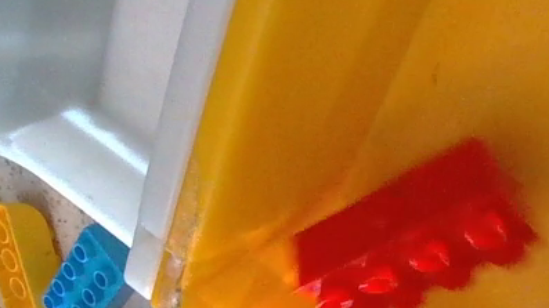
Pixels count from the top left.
> Would a student be correct in claiming the camera is closer to the blue brick near (x=87, y=293) than to the red lego near (x=447, y=218)? Format: JSON
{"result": "no"}
> Which border of the frame, left or right, lies nearest the blue brick near (x=87, y=293)? Format: JSON
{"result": "left"}
> If a text caption were centered exactly between the red lego near (x=447, y=218) and the blue brick near (x=87, y=293), on which side of the caption would the red lego near (x=447, y=218) be: right or left? Format: JSON
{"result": "right"}
> With two side-by-side cameras at this spot, which would have the smaller pixel offset between views: the blue brick near (x=87, y=293) or the red lego near (x=447, y=218)? Format: JSON
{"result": "the blue brick"}
